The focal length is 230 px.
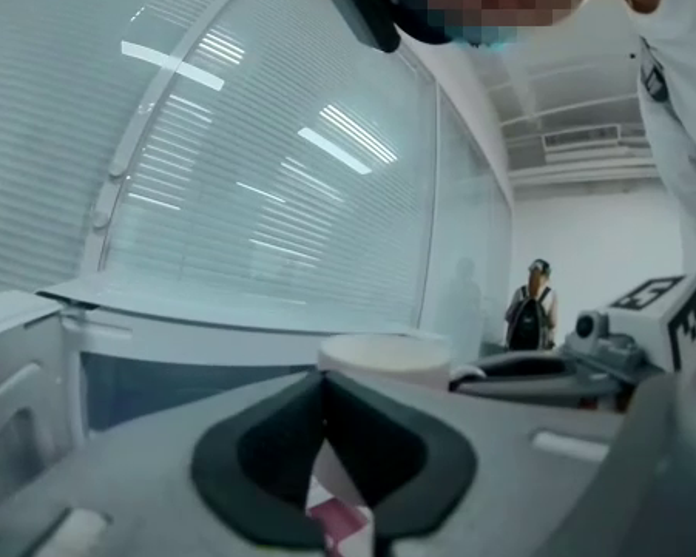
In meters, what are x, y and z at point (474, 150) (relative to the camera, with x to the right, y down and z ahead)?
(1.105, -1.053, 1.733)

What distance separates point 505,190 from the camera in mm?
2553

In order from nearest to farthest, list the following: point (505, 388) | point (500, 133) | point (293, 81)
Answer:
point (505, 388) → point (293, 81) → point (500, 133)

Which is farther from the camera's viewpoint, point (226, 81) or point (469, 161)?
point (469, 161)

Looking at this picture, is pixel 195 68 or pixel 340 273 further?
pixel 340 273

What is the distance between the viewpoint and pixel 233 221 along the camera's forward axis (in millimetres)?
493

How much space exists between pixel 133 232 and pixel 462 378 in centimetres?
55.0

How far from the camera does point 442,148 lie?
125.6 centimetres

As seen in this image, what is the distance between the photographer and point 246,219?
0.514 meters

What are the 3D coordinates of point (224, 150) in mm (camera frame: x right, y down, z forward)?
(-284, -303, 451)

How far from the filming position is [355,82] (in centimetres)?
74.1

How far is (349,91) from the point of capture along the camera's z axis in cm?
72.0

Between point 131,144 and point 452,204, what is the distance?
1.530 meters

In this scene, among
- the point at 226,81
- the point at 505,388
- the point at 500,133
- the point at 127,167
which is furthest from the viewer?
the point at 500,133

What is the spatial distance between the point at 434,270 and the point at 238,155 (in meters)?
1.064

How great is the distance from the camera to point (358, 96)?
2.480ft

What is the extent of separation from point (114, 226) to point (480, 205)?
222.9 centimetres

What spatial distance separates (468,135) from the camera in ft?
5.387

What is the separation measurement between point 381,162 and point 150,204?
2.649 ft

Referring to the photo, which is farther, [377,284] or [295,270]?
[377,284]

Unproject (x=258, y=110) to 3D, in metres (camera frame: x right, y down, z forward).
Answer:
(-0.225, -0.447, 0.495)

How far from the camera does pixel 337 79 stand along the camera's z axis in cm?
67.6
